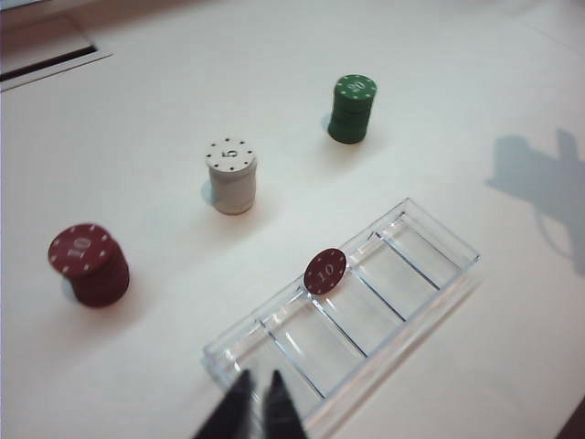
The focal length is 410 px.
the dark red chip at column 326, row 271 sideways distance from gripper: 0.027 m to the right
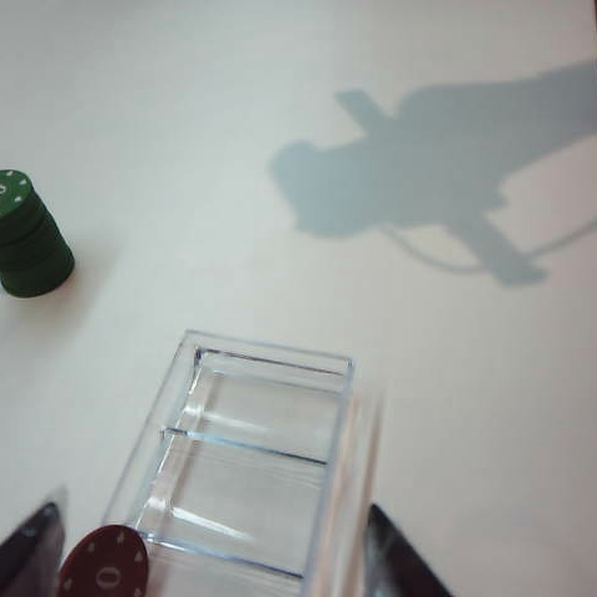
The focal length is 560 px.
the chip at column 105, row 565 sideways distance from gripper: 0.044 m to the left
